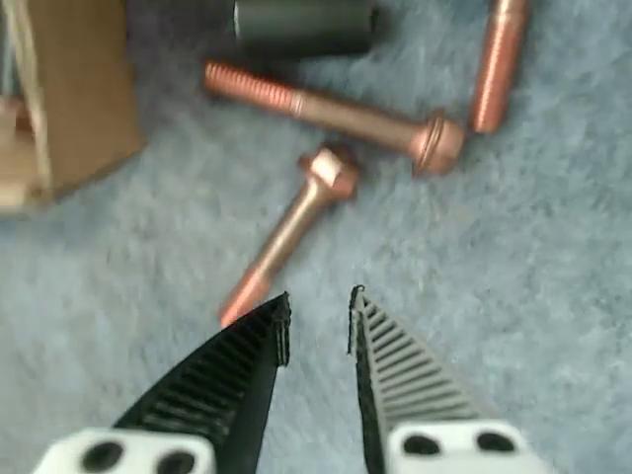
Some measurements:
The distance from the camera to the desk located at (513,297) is 153 mm.
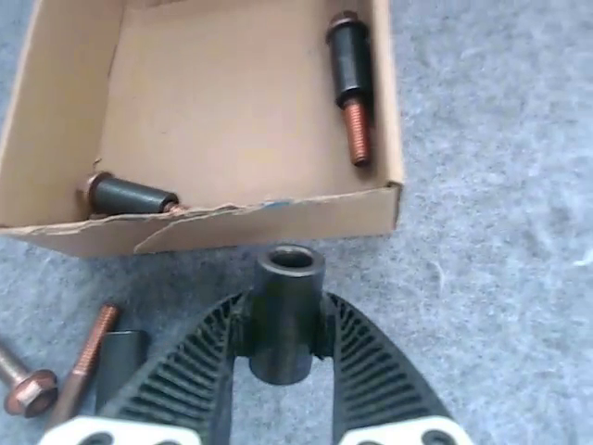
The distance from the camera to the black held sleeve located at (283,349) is 115 mm.
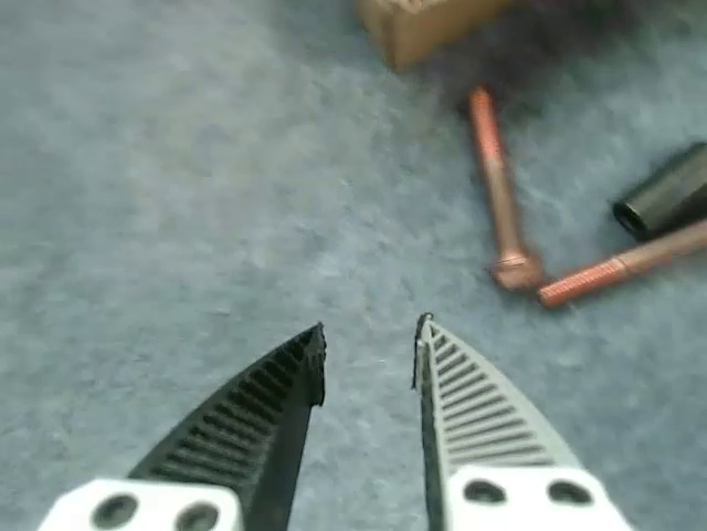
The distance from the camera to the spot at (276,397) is 103 mm.
